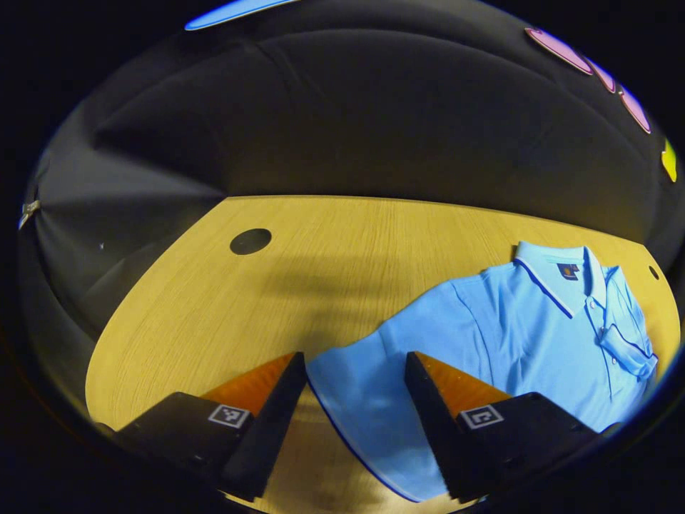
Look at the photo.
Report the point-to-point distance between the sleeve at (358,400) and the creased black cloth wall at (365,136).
About 27.5 centimetres, straight-line.
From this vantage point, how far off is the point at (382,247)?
Somewhere near 23.9 centimetres.
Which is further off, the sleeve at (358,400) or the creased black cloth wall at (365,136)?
The creased black cloth wall.
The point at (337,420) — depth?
Roughly 11.3 centimetres from the viewpoint.
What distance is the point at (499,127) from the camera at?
Its depth is about 16.8 centimetres.
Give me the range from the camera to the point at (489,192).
About 26.0 centimetres from the camera.
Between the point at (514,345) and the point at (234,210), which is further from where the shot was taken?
Farther: the point at (234,210)
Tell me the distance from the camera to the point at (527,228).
25.4 centimetres from the camera.
